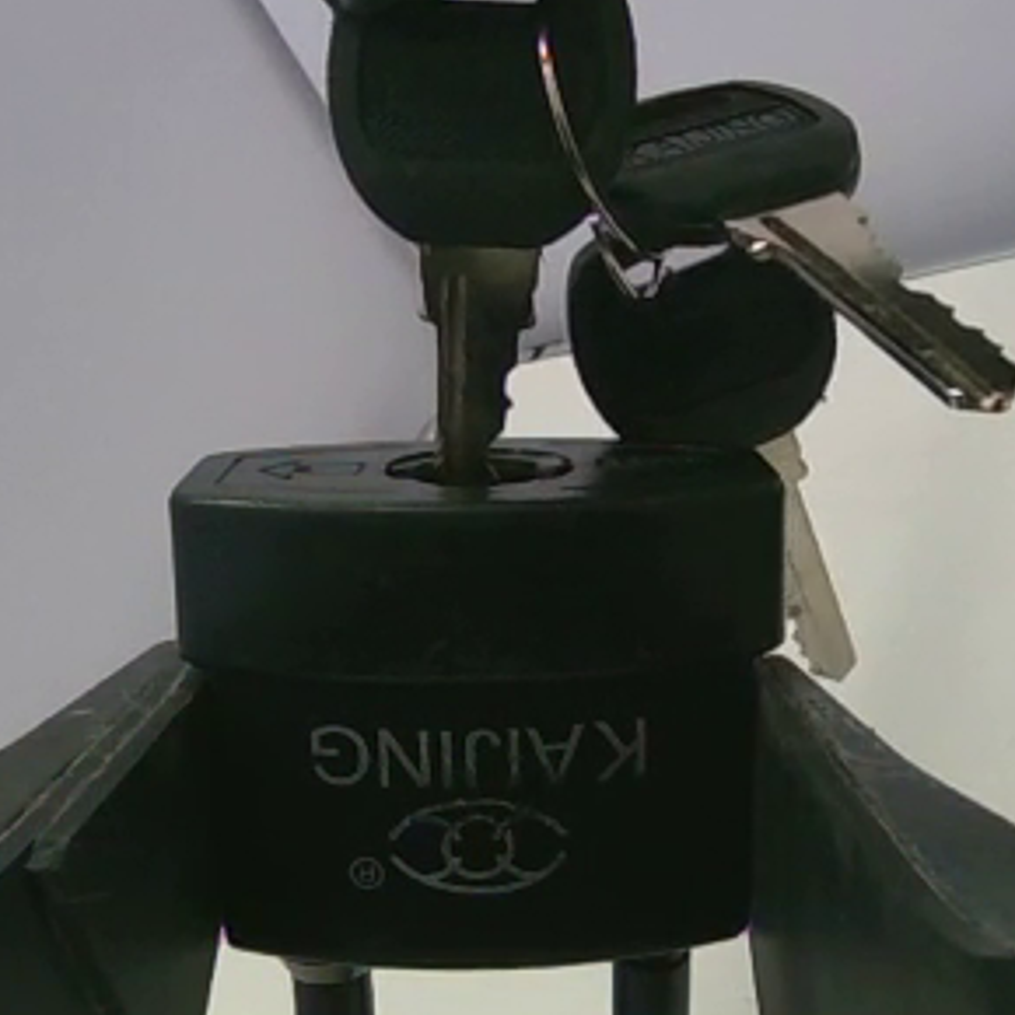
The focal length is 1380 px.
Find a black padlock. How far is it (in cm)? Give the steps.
Location: (481, 698)
Opposite edges: (476, 493), (485, 965)
Size in pixels = √((485 − 476)² + (965 − 493)²) = 472 px
True size ≈ 4.3 cm
Distance = focal length × true size ÷ size in pixels = 1380 × 4.3 ÷ 472 = 12.6 cm
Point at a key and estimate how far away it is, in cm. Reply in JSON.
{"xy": [743, 159], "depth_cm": 12.3}
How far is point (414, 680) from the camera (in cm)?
11.8
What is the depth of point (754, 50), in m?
0.70
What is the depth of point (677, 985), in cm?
14.1
